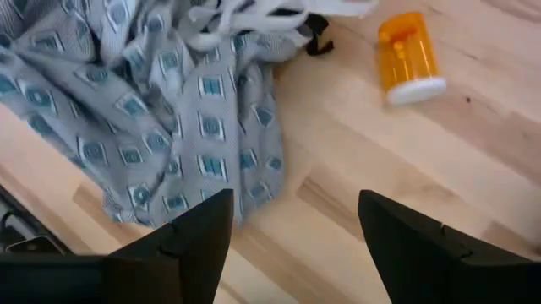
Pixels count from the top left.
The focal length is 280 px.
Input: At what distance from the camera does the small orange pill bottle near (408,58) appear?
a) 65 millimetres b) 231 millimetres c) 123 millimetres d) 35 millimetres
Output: b
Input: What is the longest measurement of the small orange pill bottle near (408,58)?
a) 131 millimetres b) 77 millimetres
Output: b
